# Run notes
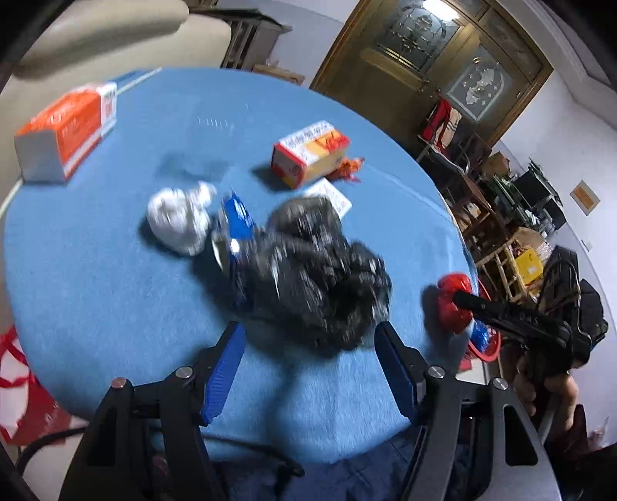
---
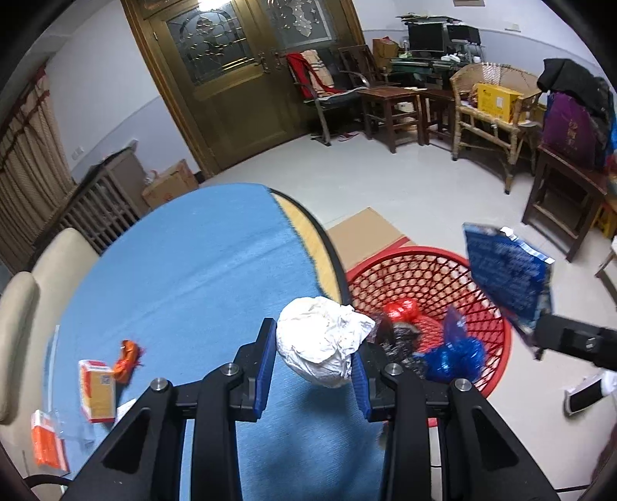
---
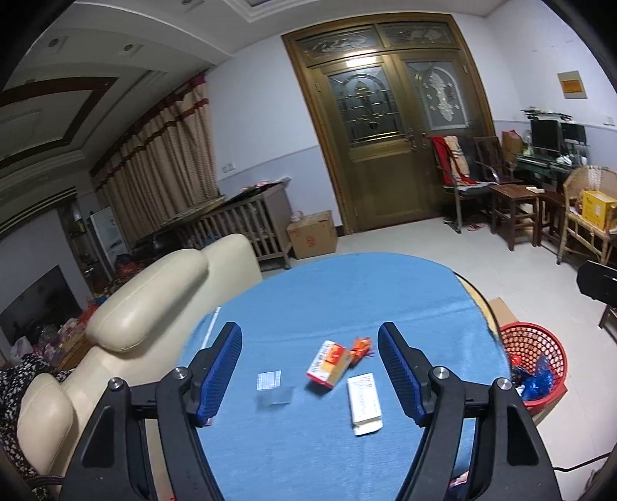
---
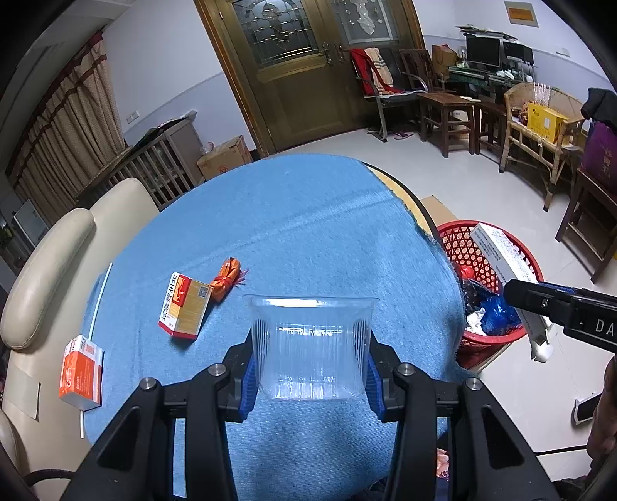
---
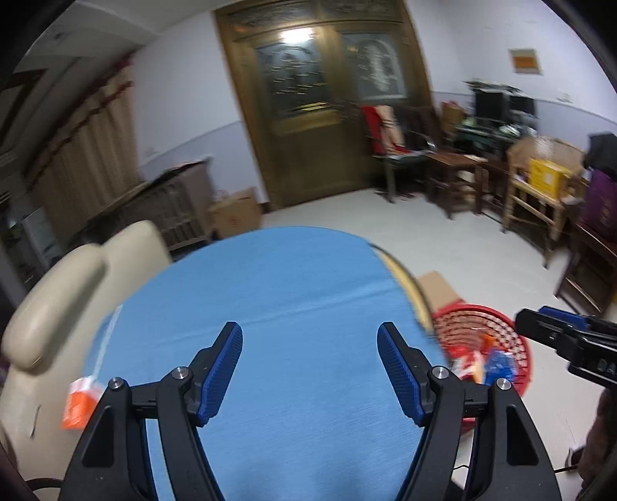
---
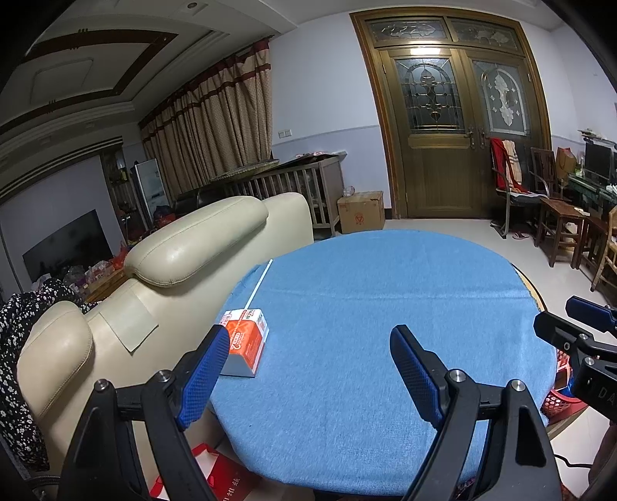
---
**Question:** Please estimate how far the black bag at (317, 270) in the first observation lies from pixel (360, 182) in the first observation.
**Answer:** about 24.8 centimetres

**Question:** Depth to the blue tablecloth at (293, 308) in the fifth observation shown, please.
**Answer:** about 45.8 centimetres

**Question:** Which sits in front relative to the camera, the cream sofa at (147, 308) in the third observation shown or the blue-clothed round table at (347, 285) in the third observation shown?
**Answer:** the cream sofa

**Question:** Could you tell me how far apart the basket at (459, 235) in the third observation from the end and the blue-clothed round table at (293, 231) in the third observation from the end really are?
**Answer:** about 31.2 centimetres

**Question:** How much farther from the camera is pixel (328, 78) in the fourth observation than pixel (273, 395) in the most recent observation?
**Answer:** 160.4 centimetres

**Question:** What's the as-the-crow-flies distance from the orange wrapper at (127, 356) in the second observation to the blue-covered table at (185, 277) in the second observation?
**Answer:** about 16.6 centimetres

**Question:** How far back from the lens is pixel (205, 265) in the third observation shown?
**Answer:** about 85.8 centimetres

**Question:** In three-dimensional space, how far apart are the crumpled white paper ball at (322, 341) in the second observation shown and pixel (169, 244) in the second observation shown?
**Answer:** about 46.5 centimetres

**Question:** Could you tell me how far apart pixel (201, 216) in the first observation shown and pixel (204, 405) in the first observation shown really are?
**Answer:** about 12.4 centimetres

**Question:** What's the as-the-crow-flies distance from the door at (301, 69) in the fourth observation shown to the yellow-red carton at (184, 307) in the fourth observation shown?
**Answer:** about 265.1 centimetres

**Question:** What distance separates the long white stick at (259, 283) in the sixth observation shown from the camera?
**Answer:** about 73.8 centimetres

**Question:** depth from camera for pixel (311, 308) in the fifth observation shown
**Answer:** about 44.4 centimetres

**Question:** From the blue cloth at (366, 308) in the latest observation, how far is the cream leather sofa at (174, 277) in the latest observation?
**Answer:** about 47.4 centimetres

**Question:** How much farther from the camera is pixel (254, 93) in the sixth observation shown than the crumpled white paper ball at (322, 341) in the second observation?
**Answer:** 230.9 centimetres

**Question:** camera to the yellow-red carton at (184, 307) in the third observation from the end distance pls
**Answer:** about 27.9 centimetres

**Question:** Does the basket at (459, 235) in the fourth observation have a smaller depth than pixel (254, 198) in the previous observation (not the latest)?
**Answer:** yes

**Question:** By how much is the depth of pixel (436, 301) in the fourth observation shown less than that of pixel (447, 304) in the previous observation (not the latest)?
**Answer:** 32.4 centimetres

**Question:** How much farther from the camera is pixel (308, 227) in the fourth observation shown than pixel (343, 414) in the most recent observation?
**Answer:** 8.3 centimetres

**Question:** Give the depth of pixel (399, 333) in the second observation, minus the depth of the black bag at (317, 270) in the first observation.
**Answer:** 15.4 centimetres

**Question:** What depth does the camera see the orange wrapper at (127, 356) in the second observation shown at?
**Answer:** about 25.0 centimetres

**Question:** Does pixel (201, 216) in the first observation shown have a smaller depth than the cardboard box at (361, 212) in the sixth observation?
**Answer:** yes

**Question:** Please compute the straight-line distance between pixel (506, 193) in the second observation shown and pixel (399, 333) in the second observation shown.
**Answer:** about 147.8 centimetres

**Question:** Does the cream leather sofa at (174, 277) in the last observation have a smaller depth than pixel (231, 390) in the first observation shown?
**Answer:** no

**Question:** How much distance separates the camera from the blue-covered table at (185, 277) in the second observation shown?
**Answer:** about 35.8 centimetres

